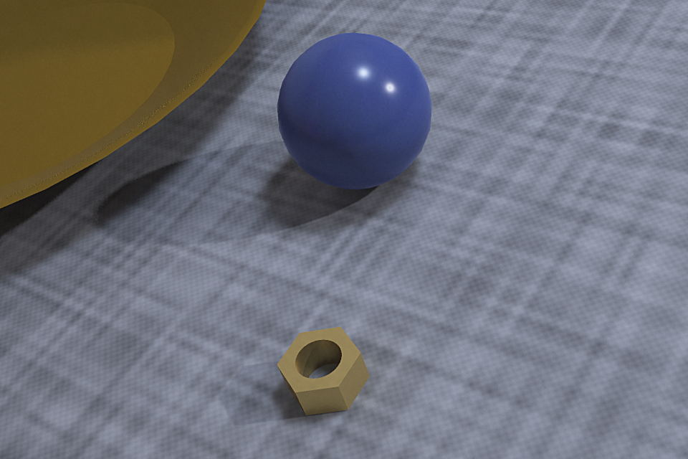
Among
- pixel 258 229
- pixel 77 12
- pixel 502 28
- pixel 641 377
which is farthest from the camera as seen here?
pixel 77 12

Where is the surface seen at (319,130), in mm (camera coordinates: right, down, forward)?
(-6, -24, 216)

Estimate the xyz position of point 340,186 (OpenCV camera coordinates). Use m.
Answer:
(-0.001, -0.011, 0.230)

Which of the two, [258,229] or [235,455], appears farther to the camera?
[258,229]

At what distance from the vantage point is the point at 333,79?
0.214 meters

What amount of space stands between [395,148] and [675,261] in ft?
0.227

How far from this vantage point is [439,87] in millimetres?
266

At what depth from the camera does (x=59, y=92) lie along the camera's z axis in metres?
0.313

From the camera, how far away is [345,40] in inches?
8.70

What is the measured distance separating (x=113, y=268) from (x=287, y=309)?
56 mm

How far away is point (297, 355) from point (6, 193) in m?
0.121

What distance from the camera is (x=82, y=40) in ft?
1.109

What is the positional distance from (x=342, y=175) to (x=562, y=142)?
0.193ft

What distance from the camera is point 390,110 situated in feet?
0.704

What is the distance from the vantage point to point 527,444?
0.570 ft

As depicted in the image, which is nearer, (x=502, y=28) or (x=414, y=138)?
(x=414, y=138)

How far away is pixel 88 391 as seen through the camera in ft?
0.698
